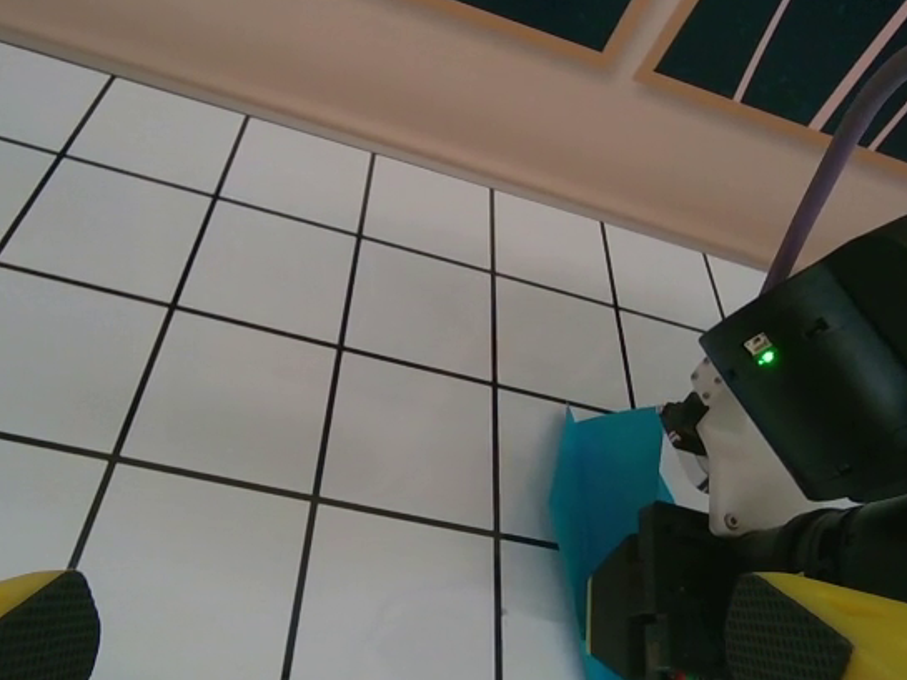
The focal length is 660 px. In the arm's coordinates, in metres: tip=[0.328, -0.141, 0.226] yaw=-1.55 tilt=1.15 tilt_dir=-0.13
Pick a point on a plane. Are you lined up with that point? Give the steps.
Plane: pixel (598, 494)
Spot straight below the gripper: below the image
Gap right in the image: about 0.175 m
Gap up in the image: about 0.138 m
Image right, in the arm's axes = (cos(yaw), sin(yaw)) = (cos(-1.55), sin(-1.55)) = (0.021, -1.000)
Image up, in the arm's axes = (-sin(yaw), cos(yaw)) = (1.000, 0.021)
Move = gap right * image right + gap up * image up = 0.175 * (0.021, -1.000) + 0.138 * (1.000, 0.021) = (0.142, -0.172) m
Goal = tip + move = (0.328, -0.141) + (0.142, -0.172) = (0.470, -0.313) m
Distance to move = sqrt(0.142^2 + (-0.172)^2) = 0.223 m
Lined up (within 0.02 m)? 0.223 >= 0.02, so no
